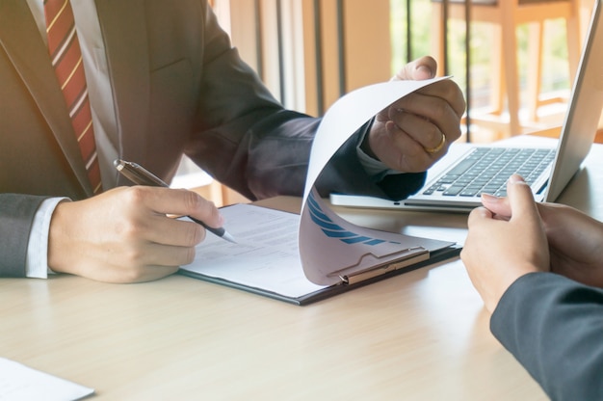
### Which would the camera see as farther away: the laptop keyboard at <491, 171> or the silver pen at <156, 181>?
laptop keyboard

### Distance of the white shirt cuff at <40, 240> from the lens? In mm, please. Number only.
1376

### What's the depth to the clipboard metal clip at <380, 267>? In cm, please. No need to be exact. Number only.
132

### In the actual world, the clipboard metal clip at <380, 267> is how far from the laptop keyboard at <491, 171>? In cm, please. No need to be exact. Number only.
43

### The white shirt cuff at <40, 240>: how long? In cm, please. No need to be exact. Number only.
8

